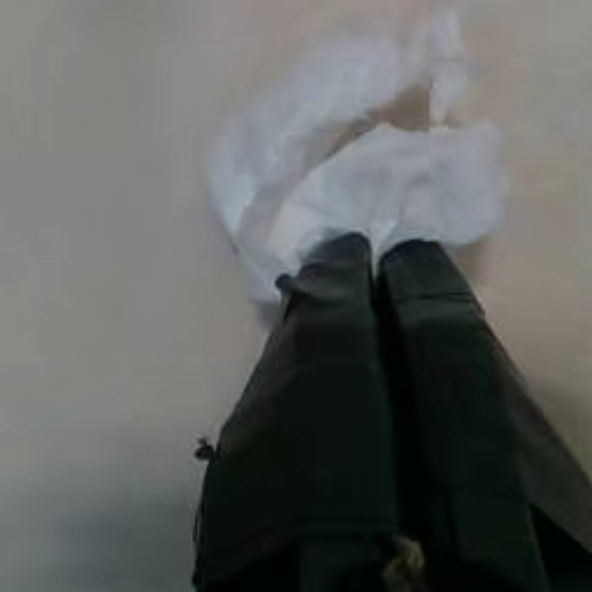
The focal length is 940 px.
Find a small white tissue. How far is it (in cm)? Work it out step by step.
Position in the image: (289, 191)
Opposite edges: (211, 197), (451, 125)
Span in pixels = sqrt((451 - 211)**2 + (197 - 125)**2) = 251 px
True span ~ 3.0 cm
Distance = focal length * true span / span in pixels = 940 * 3.0 / 251 = 11.2 cm
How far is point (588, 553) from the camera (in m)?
0.07
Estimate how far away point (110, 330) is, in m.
0.12
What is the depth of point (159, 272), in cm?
12.2
